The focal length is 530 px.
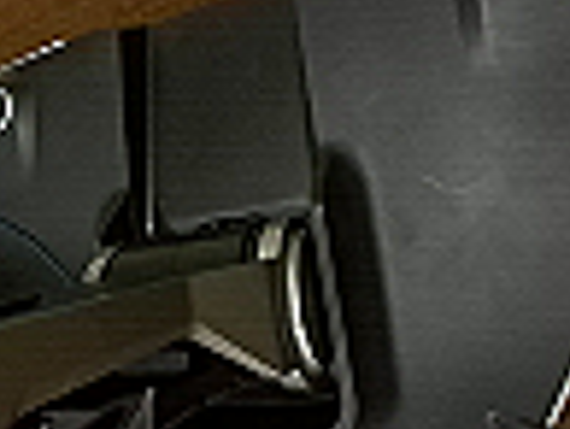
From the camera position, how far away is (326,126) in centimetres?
43.7

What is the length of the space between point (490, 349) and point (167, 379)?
0.749 feet

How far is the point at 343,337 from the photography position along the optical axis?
387 mm

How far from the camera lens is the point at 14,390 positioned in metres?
0.166

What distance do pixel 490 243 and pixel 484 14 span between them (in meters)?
0.173

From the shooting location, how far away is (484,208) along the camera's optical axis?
39.9 cm

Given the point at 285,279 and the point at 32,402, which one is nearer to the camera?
the point at 32,402

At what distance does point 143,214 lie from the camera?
0.525m

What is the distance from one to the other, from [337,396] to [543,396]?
5.44 inches

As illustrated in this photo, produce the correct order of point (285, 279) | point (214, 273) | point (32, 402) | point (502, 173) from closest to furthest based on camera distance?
point (32, 402) → point (214, 273) → point (285, 279) → point (502, 173)

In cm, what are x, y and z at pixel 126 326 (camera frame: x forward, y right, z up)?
(21.9, -6.7, -4.7)

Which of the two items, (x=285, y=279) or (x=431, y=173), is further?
(x=431, y=173)

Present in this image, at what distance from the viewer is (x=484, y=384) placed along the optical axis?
15.34 inches

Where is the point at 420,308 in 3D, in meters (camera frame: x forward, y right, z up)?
(0.404, 0.098, -0.069)

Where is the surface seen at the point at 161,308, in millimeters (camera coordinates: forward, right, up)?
(249, -58, -44)

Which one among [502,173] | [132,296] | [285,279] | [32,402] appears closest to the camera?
[32,402]

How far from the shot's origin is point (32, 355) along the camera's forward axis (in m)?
0.173

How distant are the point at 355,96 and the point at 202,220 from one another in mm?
184

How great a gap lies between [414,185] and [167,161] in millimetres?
252

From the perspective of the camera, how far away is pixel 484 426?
37.4 cm

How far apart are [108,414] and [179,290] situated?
138 mm

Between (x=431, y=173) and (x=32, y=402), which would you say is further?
(x=431, y=173)

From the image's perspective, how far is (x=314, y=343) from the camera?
14.14 inches
